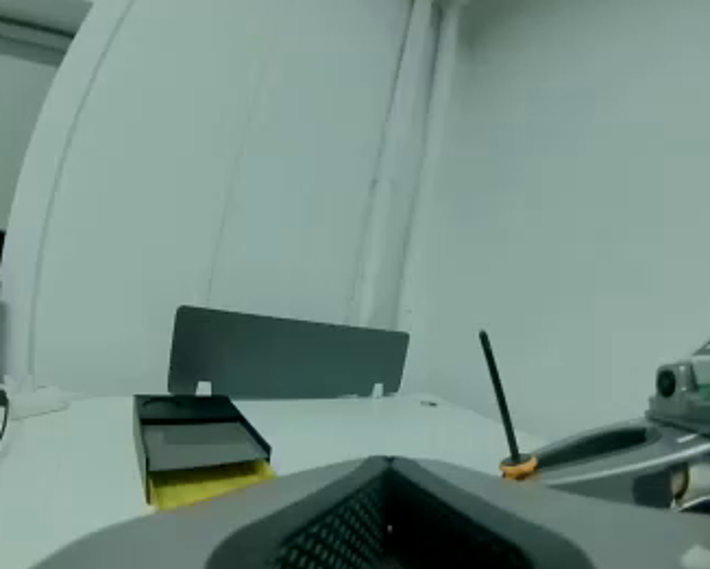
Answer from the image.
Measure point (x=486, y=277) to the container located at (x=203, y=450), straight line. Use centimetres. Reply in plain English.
About 103.4 cm.
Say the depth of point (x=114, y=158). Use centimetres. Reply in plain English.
It's about 75.8 cm away.
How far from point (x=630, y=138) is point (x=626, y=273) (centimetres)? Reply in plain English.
Around 45.6 cm.
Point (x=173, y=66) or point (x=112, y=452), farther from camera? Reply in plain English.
Point (x=173, y=66) sits farther back.
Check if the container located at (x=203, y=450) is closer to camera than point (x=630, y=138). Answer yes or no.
Yes
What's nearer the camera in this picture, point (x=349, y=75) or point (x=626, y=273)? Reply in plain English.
It's point (x=626, y=273).
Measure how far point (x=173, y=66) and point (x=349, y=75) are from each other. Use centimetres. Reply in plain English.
Looks like 64.5 cm.
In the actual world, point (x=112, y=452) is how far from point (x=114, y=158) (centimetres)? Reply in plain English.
approx 71.9 cm
